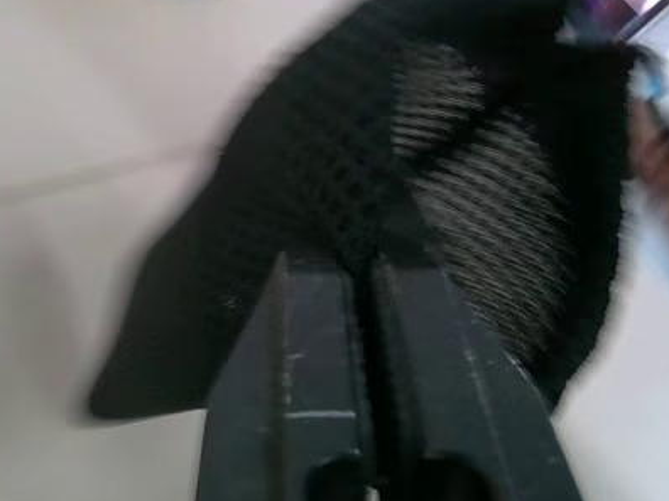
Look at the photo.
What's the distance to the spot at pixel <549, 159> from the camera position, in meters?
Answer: 0.156 meters
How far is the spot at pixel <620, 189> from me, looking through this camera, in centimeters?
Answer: 15.8 centimeters
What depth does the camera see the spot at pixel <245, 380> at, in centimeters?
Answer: 6.6 centimeters
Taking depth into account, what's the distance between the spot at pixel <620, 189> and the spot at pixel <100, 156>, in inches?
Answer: 7.8 inches
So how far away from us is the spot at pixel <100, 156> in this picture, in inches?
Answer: 10.6 inches
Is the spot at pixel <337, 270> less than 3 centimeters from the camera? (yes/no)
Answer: no
